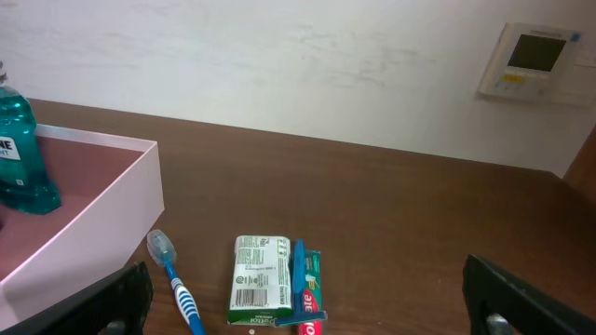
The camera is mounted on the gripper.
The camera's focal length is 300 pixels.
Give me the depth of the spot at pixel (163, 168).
roughly 0.448 meters
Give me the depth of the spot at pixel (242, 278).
roughly 0.261 meters
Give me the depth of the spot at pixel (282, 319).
roughly 0.240 meters
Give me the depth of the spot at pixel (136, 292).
roughly 0.080 meters
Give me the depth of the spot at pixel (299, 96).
roughly 0.590 meters
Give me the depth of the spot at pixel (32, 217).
roughly 0.328 meters
